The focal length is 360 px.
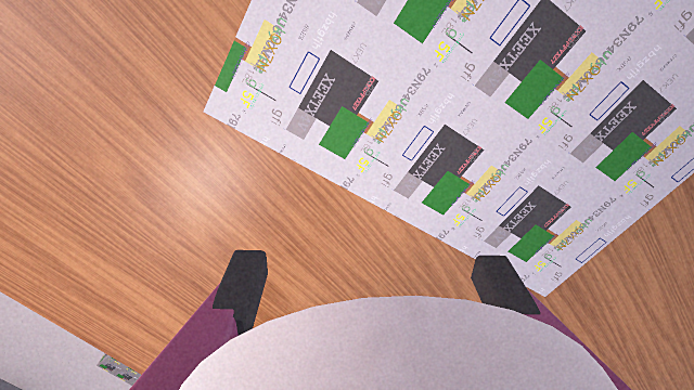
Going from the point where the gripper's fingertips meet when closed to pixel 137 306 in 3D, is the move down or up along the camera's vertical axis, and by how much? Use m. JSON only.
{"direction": "down", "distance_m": 0.071}

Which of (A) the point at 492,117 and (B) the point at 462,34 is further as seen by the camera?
(A) the point at 492,117

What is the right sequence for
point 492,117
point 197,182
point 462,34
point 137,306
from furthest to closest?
point 137,306 → point 197,182 → point 492,117 → point 462,34

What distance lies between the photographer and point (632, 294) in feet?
0.975

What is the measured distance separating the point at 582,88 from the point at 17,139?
35.1cm

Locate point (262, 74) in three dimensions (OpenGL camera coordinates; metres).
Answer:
(-0.049, 0.070, -0.209)

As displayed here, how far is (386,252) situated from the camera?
274mm

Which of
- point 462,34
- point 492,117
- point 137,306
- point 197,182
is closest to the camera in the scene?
point 462,34

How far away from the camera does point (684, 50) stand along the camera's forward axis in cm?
20.5

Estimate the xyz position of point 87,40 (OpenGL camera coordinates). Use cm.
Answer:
(-14.4, 8.6, -19.9)

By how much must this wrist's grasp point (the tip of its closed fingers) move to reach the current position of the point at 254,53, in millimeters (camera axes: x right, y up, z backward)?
(-60, 102, -93)

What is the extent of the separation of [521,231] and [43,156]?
33.1 centimetres

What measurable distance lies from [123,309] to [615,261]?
0.400 meters

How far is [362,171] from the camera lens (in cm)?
24.0

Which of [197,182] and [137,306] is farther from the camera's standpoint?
[137,306]

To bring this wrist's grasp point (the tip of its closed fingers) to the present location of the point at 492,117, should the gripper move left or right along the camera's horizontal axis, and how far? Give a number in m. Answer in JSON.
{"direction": "right", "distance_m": 0.083}

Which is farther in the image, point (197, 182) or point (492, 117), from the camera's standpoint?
point (197, 182)

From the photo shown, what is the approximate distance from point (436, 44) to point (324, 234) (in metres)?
0.146

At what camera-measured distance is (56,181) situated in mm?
241

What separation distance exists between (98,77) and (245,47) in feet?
0.294

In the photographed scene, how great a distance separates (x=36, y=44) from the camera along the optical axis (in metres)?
0.200

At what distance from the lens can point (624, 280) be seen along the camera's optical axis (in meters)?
0.289

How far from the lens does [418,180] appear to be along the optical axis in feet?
0.799

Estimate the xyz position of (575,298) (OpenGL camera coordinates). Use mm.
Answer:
(190, -86, -299)

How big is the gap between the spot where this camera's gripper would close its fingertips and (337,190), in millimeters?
140

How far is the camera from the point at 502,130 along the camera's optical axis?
0.227 m

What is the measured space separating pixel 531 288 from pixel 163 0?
1.061 feet
